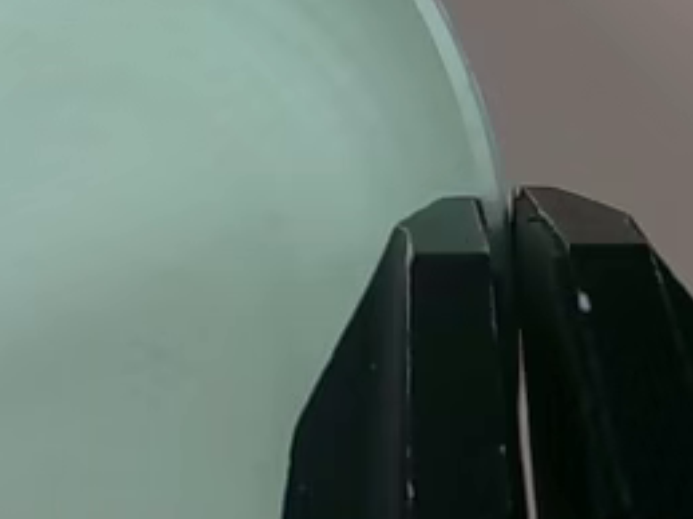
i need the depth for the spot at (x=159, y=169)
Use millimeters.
Estimated at 153 mm.
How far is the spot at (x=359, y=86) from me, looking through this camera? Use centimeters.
That's 13.1 cm.
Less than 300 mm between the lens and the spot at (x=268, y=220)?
Yes
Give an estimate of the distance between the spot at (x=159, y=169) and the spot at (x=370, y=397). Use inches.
It comes to 3.4 in.
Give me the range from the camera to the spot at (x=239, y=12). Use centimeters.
Estimated at 14.8 cm.
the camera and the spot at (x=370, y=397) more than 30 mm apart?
Yes
